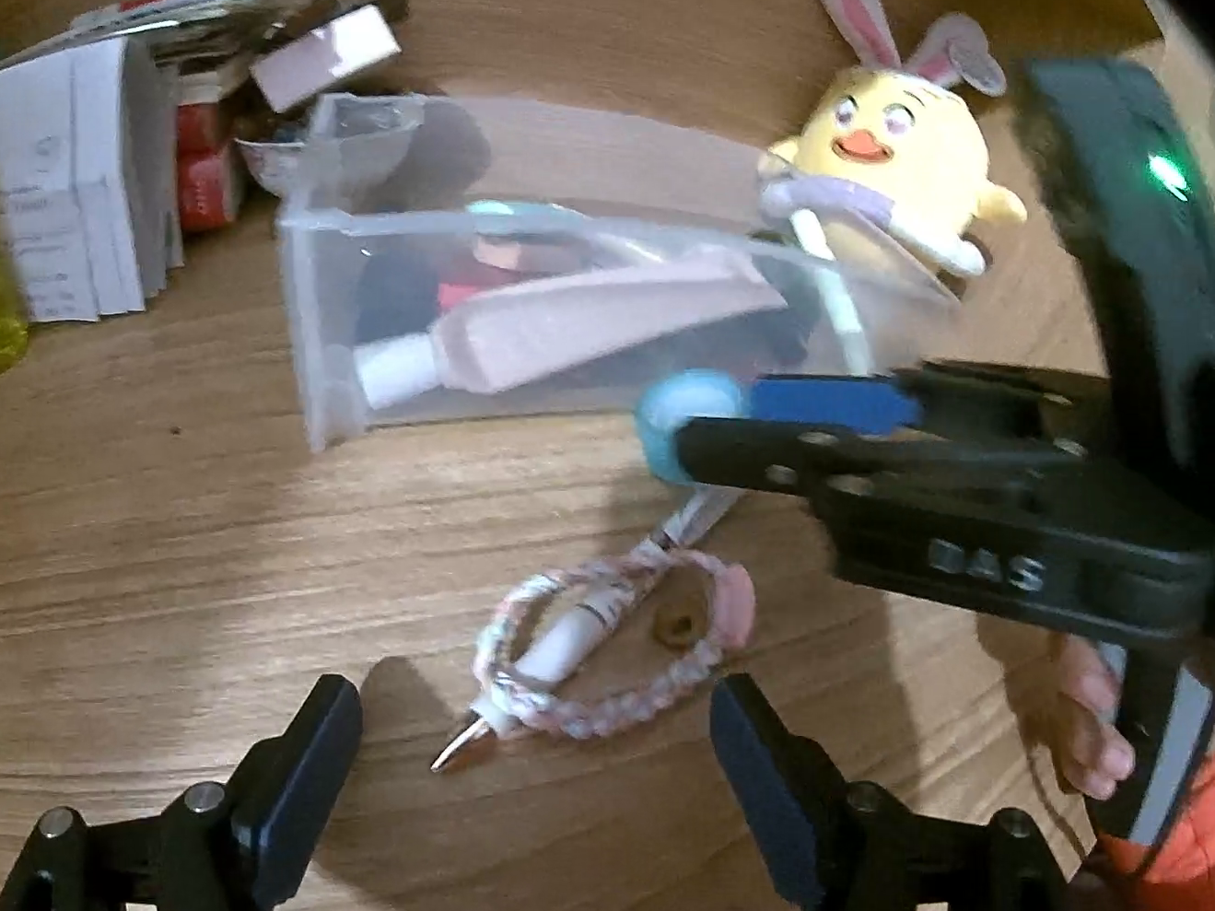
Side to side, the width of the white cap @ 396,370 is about 0.023 metres.
